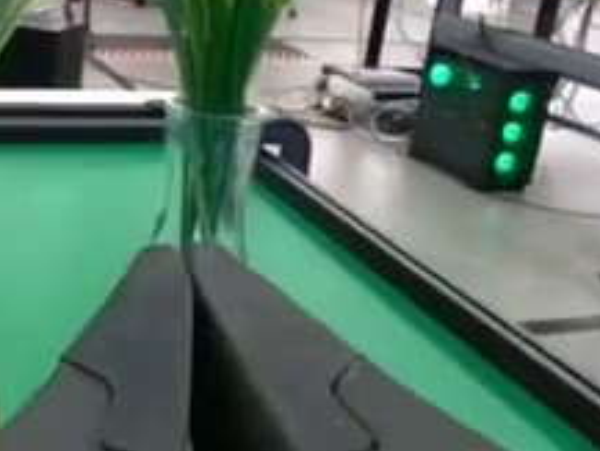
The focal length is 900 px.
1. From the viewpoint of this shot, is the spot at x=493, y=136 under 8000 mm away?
Yes.
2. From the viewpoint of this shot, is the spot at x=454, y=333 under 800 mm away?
Yes.
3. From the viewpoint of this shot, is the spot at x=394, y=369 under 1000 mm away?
Yes.
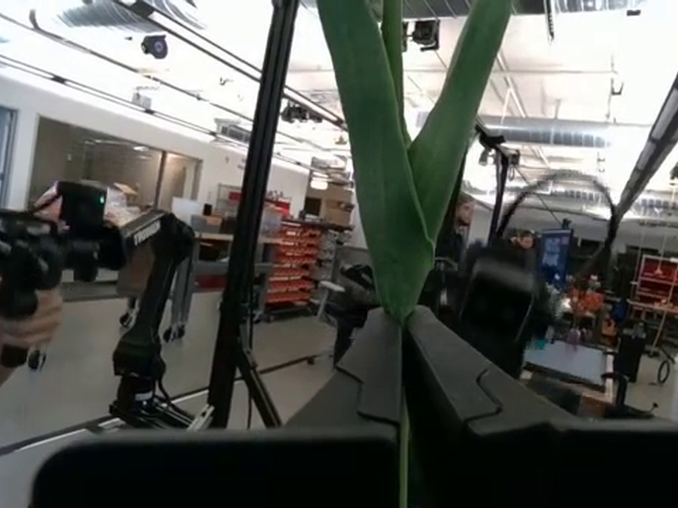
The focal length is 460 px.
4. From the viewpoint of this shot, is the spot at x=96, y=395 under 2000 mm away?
No.
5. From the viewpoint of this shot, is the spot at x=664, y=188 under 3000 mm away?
No.
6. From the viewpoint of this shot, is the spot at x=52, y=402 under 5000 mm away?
Yes.
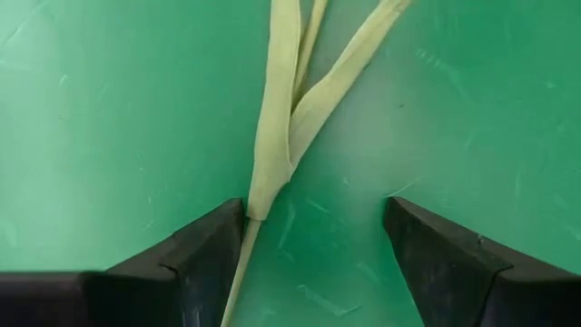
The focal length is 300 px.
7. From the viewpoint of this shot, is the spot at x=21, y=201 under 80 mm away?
No.
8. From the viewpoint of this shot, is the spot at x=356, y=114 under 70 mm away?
No.
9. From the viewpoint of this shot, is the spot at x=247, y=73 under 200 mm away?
Yes.
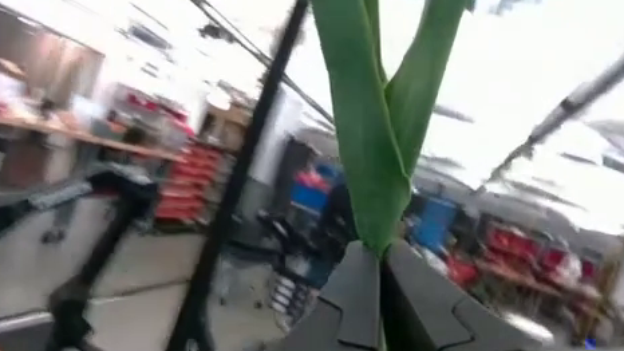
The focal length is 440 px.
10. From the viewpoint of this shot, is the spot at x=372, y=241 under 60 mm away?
No.
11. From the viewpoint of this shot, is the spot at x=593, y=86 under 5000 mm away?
Yes.
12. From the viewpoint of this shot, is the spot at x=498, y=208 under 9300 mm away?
Yes.
